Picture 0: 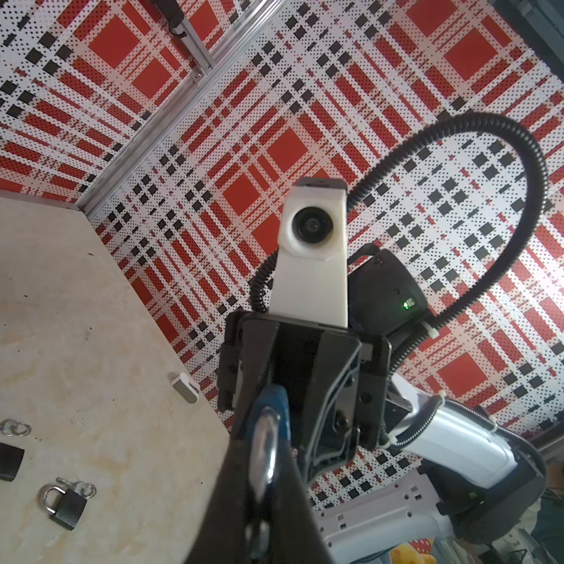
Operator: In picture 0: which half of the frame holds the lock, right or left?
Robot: left
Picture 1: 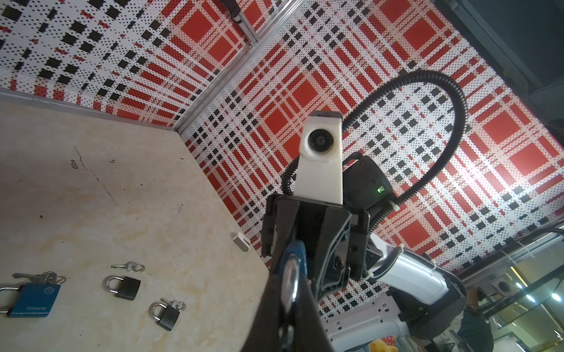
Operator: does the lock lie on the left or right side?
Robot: left
